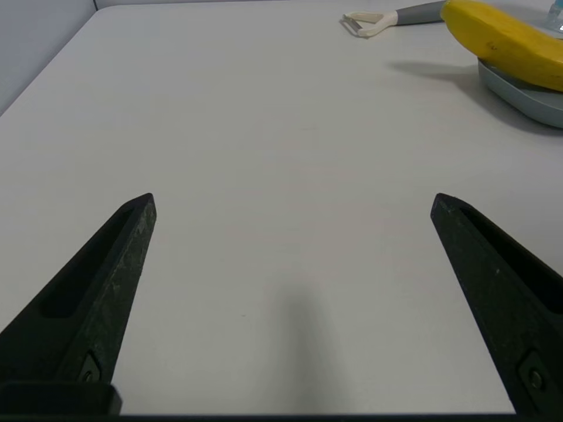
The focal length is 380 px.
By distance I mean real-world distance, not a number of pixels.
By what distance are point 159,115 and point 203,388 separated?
243 millimetres

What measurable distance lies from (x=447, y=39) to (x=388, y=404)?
0.422 m

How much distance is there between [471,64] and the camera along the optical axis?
1.297 ft

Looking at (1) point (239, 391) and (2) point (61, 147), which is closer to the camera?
(1) point (239, 391)

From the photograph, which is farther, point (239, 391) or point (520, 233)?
point (520, 233)

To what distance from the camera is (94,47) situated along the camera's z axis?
0.441 m

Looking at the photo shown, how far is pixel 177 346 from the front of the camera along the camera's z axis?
18.0cm

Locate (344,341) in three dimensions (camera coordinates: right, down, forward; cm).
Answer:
(3.0, 6.3, 18.3)

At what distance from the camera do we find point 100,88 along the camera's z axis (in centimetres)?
36.9

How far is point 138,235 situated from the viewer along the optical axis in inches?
4.12

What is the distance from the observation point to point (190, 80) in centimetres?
37.7

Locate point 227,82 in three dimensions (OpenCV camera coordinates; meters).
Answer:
(-0.054, -0.126, 0.371)

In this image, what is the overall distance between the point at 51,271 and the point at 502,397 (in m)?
0.238

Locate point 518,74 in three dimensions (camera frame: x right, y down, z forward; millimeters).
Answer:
(207, -120, 341)

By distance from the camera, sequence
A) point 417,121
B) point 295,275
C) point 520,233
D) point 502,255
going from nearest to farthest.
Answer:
point 502,255, point 295,275, point 520,233, point 417,121

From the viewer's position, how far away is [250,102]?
345 mm

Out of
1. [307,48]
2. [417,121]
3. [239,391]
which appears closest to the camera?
[239,391]

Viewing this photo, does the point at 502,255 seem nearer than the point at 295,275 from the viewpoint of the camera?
Yes

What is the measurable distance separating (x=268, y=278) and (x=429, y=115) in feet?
0.702

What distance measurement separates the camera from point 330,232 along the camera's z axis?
0.233m

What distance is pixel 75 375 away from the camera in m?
0.066

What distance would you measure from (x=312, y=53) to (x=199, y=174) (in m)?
0.228

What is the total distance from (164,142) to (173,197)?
6.8 cm
